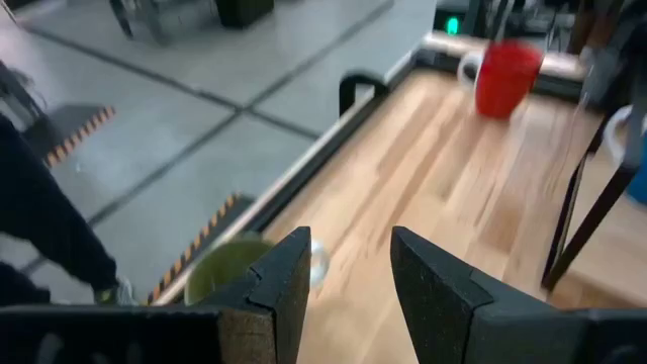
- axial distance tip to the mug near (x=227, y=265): 17.6 centimetres
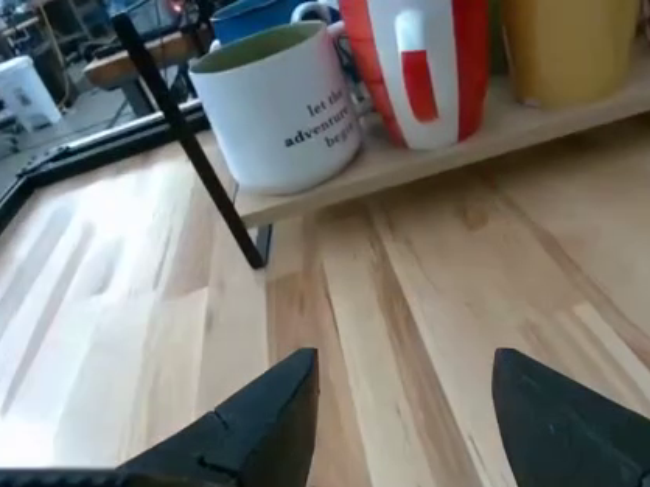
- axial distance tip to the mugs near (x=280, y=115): 23.5 centimetres
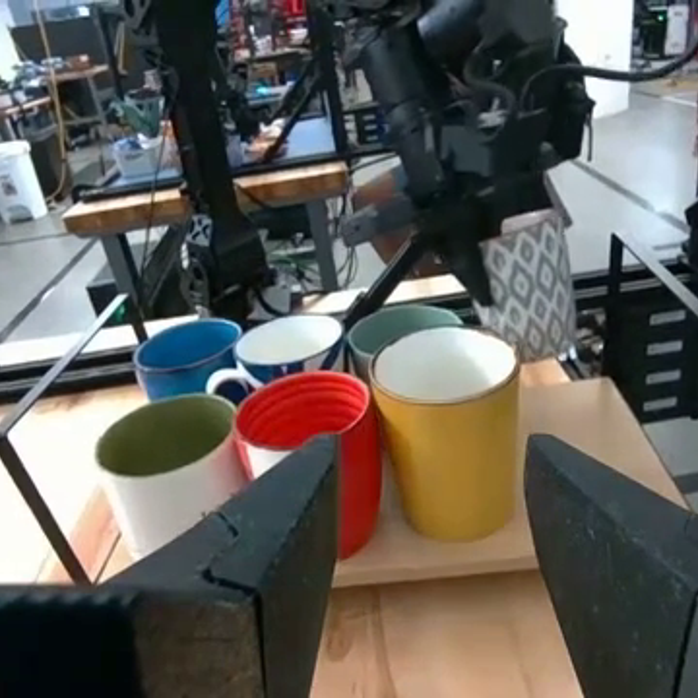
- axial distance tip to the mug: 36.5 centimetres
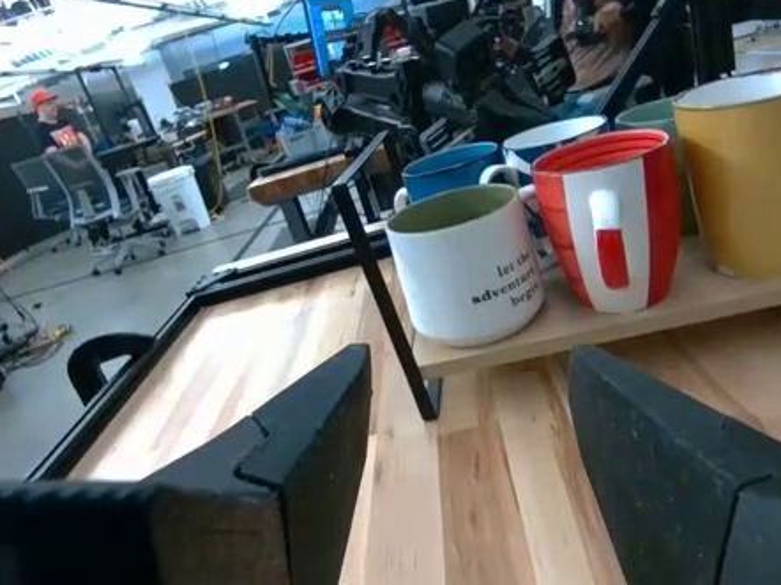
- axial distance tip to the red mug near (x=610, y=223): 21.7 centimetres
